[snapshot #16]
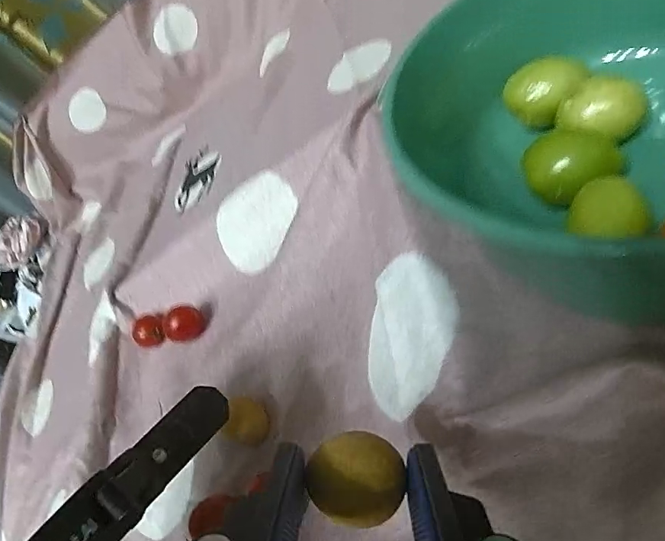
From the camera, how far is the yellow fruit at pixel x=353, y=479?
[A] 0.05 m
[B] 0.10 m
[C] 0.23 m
B
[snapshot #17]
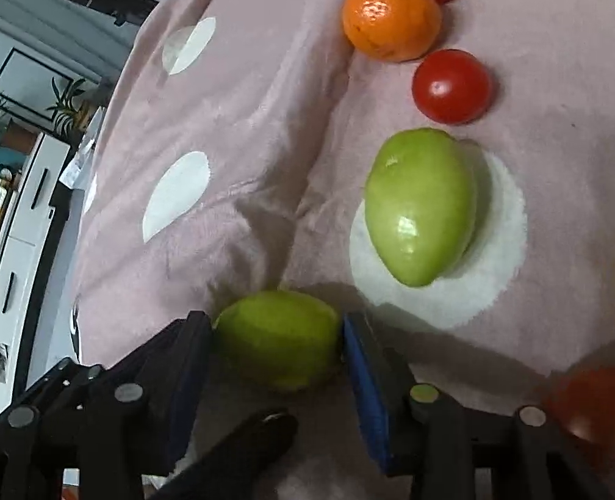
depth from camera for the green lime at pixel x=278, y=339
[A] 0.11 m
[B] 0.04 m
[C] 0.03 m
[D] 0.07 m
A
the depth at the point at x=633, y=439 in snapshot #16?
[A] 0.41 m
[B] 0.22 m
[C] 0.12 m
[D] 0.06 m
C
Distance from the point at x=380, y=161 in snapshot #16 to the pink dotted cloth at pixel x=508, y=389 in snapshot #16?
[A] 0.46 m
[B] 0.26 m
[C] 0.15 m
C
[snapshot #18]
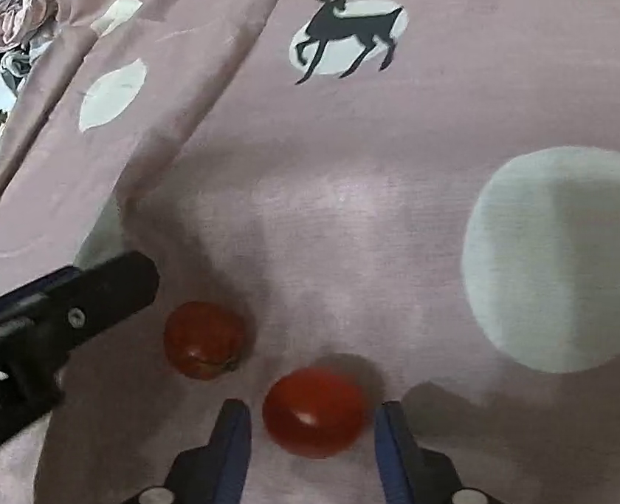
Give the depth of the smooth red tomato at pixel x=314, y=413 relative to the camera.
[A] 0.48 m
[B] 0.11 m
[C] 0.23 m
B
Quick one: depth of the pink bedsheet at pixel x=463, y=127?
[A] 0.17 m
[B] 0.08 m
A
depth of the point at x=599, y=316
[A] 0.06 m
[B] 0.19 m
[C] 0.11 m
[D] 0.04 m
C
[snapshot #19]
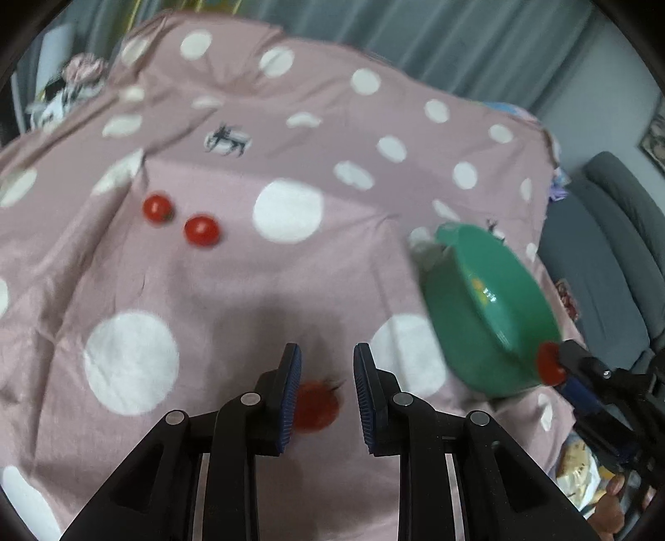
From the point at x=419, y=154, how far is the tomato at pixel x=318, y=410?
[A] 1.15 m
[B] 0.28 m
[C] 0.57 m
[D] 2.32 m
C
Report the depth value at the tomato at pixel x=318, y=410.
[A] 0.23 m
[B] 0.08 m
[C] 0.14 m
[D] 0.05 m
C
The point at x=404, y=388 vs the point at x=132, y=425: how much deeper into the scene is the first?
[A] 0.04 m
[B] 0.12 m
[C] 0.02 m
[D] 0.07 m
D
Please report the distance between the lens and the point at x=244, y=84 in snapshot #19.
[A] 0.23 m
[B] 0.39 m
B
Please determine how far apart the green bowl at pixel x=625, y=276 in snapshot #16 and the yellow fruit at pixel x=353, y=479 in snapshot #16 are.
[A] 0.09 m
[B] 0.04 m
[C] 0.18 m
A
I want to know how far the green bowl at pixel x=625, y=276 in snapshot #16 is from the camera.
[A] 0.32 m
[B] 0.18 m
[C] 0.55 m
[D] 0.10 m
D
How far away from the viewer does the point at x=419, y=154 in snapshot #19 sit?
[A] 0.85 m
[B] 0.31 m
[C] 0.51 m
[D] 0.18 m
C
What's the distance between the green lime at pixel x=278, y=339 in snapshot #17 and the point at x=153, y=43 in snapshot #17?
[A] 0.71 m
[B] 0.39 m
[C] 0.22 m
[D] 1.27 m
B
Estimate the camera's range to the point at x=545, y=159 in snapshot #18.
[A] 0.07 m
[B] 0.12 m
B
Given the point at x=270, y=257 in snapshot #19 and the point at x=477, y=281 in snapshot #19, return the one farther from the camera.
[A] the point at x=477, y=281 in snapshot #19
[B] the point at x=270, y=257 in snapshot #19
A
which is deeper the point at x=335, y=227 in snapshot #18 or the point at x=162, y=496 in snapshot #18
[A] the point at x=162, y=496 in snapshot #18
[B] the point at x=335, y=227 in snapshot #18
B
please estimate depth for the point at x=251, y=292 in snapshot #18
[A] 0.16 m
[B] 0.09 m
A
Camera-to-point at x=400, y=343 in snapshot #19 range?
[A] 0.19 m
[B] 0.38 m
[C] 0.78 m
A
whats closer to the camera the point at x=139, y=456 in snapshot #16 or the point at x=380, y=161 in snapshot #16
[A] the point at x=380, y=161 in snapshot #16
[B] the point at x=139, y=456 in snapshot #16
B
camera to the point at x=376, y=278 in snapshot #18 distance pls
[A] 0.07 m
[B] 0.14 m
B
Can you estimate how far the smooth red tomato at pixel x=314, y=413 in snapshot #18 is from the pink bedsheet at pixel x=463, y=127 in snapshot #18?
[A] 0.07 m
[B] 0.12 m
B
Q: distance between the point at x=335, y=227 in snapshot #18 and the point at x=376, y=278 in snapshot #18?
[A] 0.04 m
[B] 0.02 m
B
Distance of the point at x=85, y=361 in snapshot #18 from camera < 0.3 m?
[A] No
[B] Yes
B
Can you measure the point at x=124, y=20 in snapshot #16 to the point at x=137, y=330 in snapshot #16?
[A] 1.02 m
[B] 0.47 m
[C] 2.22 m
B
